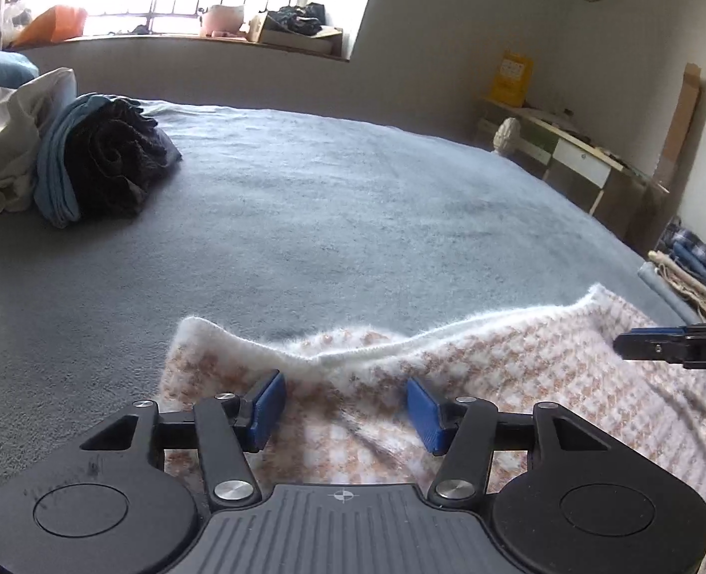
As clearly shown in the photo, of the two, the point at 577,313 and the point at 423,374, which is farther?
the point at 577,313

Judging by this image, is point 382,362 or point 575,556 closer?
point 575,556

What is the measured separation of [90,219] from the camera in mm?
264

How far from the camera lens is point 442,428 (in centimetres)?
10.1

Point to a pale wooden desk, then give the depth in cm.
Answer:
[569, 150], 130.9 cm

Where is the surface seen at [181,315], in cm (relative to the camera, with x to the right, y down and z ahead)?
(-10.4, 1.7, 21.1)

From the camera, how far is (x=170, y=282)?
0.760 feet

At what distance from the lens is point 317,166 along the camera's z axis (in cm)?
49.3

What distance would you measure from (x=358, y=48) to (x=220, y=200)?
1328mm

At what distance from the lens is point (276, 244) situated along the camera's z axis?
0.302 metres

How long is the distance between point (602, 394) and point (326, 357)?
15.0 centimetres

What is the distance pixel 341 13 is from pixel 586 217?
1.339 metres

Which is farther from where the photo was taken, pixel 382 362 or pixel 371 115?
pixel 371 115

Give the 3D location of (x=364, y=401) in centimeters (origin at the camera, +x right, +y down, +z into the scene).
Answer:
(0.5, 4.6, 14.8)

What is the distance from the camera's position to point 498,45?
4.828 ft

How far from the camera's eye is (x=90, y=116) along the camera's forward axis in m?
0.264

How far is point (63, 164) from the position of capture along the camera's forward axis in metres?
0.235

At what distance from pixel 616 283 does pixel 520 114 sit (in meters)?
1.302
